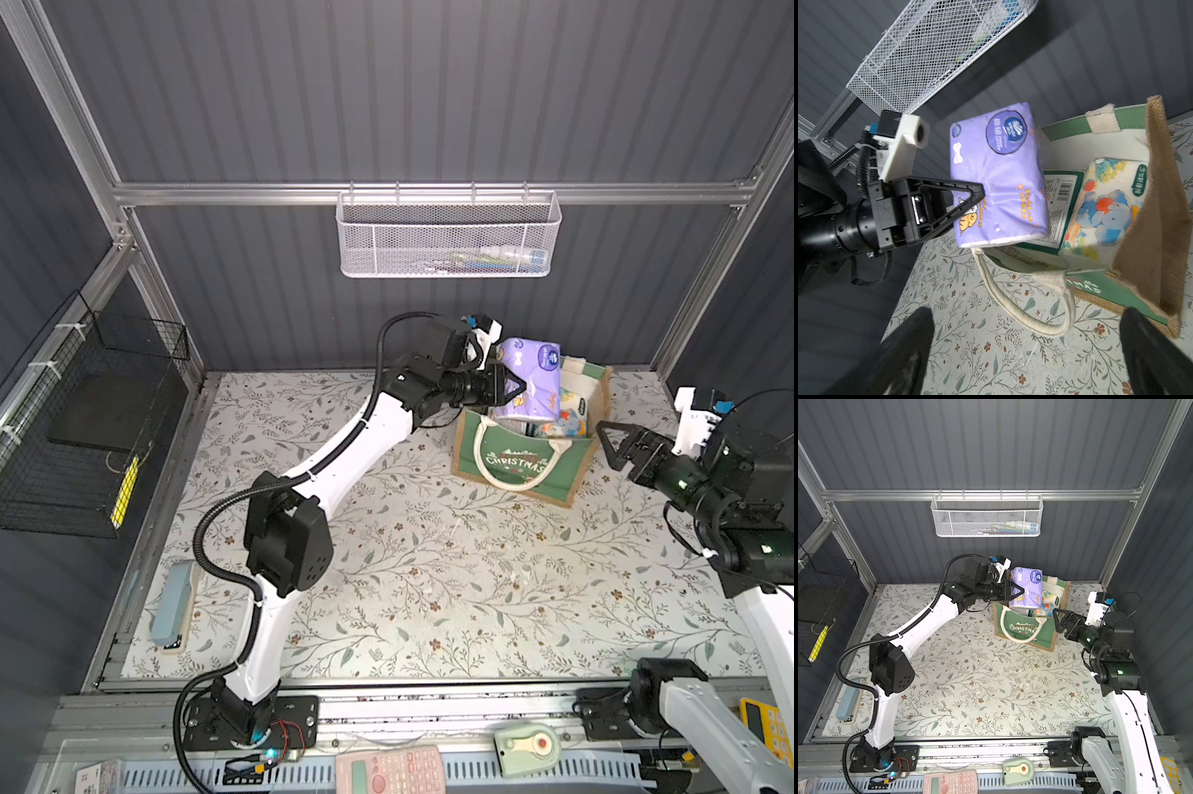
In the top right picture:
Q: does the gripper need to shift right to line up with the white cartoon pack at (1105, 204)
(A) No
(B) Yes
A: (B)
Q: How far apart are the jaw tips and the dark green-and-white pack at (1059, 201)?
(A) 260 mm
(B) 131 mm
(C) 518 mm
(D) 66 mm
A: (A)
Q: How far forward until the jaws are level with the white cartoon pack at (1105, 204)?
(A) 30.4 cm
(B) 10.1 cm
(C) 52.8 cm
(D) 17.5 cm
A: (D)
